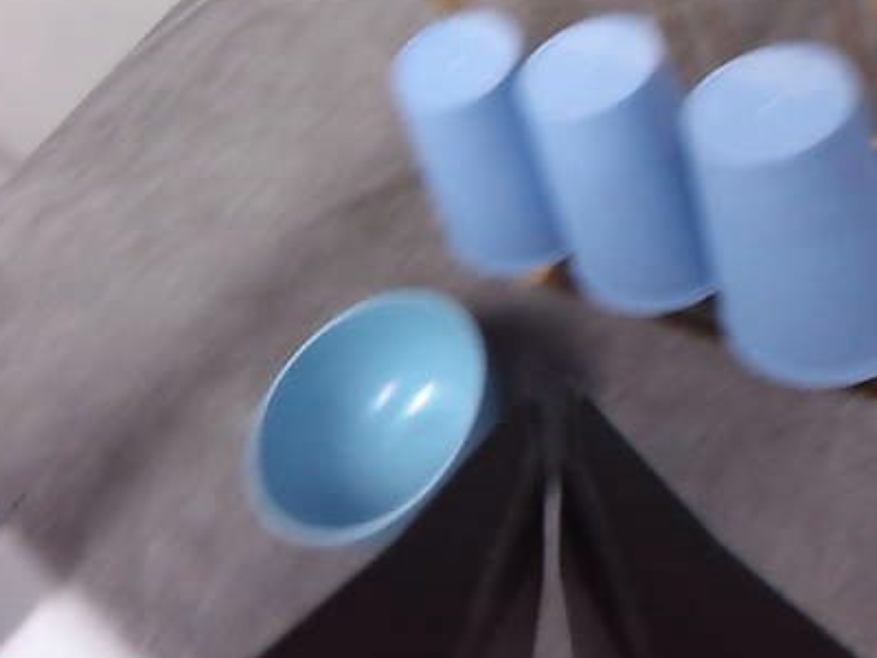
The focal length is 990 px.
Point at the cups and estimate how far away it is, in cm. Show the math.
Pixel: (803, 244)
Edge pixels: (740, 58), (861, 380)
Size in the image = √((861 - 740)² + (380 - 58)²) = 344 px
Physical size ≈ 12.3 cm
Distance from the camera = focal length × physical size / size in the image = 990 × 12.3 / 344 = 35.4 cm
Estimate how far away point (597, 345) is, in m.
0.473
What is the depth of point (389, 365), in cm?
48.4
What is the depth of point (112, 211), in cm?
74.5
